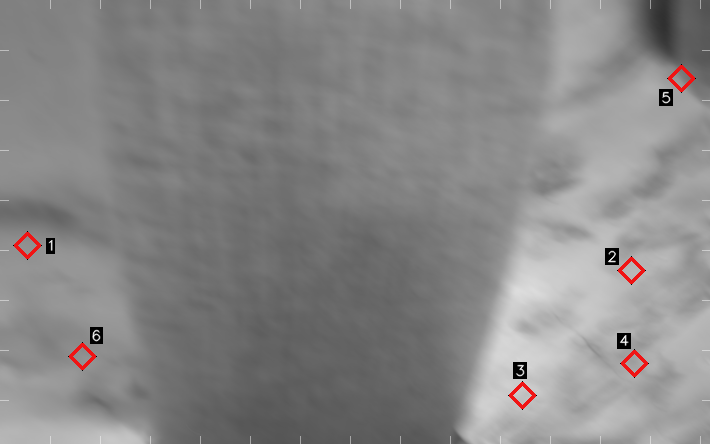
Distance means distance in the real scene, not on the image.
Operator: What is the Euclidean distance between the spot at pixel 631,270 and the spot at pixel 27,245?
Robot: about 150 millimeters
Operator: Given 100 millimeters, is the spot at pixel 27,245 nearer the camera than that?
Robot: yes
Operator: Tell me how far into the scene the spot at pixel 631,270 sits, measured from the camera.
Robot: about 107 millimeters
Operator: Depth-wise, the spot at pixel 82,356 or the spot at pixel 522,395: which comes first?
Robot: the spot at pixel 82,356
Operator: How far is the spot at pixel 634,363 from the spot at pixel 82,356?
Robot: about 164 millimeters
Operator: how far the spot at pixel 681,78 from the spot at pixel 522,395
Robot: about 89 millimeters
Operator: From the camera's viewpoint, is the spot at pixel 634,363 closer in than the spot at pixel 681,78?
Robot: no
